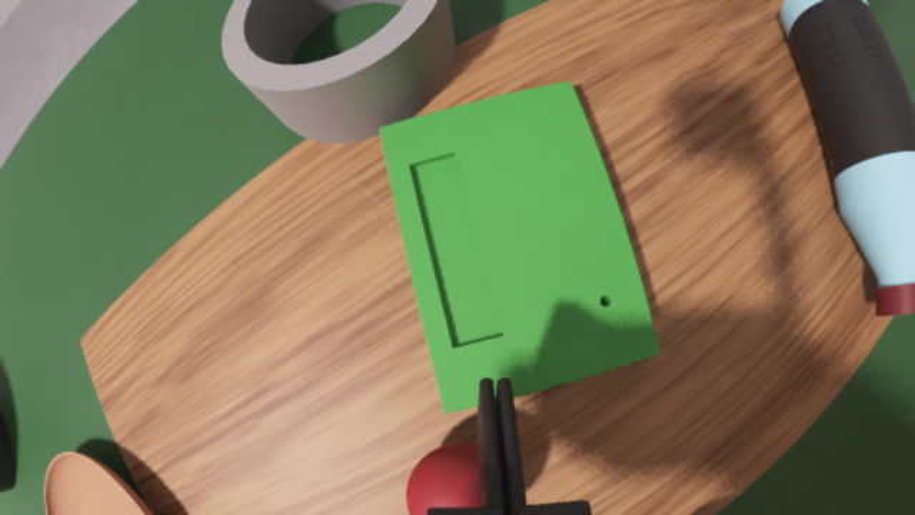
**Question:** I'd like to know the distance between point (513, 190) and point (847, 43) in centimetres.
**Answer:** About 18.5 centimetres.

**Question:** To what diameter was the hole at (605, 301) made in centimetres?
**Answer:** About 0.4 centimetres.

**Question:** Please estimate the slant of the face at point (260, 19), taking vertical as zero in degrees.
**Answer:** About 0 degrees.

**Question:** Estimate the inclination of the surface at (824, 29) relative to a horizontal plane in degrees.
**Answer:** About 65 degrees.

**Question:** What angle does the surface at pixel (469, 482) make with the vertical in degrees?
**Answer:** About 52 degrees.

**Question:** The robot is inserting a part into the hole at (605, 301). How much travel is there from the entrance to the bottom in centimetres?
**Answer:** About 0.7 centimetres.

